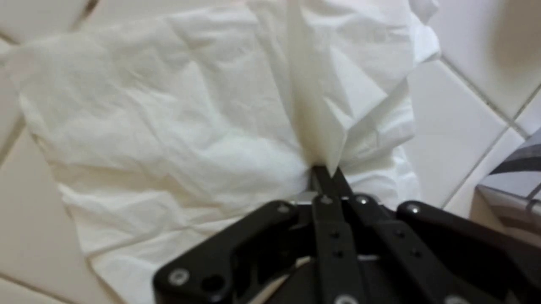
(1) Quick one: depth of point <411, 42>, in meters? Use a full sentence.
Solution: From the lens, point <411, 42> is about 0.15 m away.
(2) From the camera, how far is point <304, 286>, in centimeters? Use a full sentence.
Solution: The distance between the lens and point <304, 286> is 8 cm.
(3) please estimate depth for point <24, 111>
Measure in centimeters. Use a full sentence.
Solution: The camera is separated from point <24, 111> by 14 cm.
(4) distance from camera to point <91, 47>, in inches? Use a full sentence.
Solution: The depth of point <91, 47> is 5 in.
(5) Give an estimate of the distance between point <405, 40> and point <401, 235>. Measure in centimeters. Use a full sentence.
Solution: Point <405, 40> and point <401, 235> sit about 10 cm from each other.
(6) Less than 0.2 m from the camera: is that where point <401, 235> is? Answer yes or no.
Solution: yes
